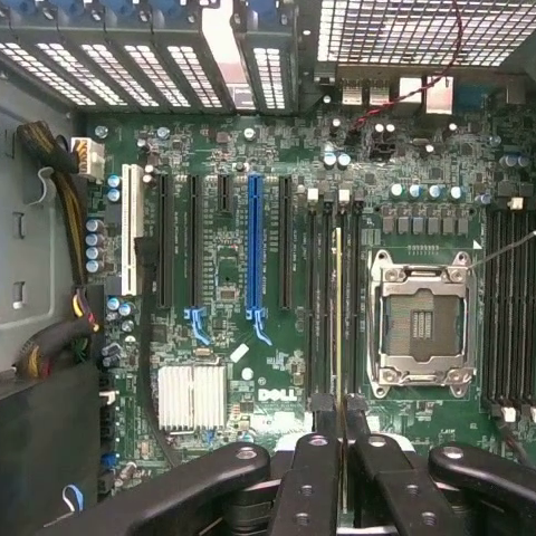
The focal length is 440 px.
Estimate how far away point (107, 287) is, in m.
0.296
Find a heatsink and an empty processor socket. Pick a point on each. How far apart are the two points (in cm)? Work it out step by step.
Heatsink: at (191, 396), depth: about 29.9 cm
Empty processor socket: at (421, 325), depth: about 30.7 cm
Difference across the image: about 16.6 cm
Depth difference = 30.7 - 29.9 = 0.8 cm
Distance = sqrt(difference across the image^2 + depth difference^2) = sqrt(16.6^2 + 0.8^2) = 16.6 cm
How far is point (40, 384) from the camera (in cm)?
22.0
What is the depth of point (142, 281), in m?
0.291
